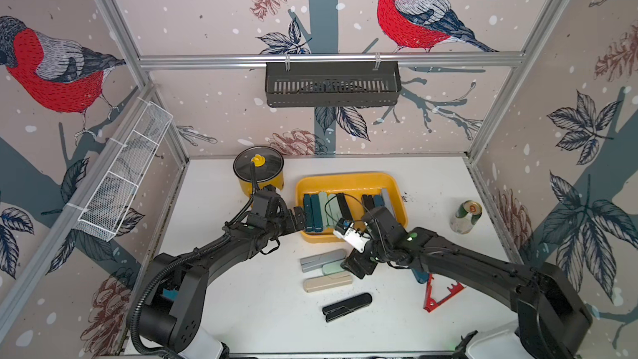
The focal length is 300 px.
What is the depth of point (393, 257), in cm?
64.0
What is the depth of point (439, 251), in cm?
56.4
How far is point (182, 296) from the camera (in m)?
0.456
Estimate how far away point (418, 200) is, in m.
1.099
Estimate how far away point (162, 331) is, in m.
0.444
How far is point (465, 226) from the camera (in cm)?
97.7
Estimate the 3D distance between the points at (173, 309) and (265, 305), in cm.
44.9
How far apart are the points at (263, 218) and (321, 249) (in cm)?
31.4
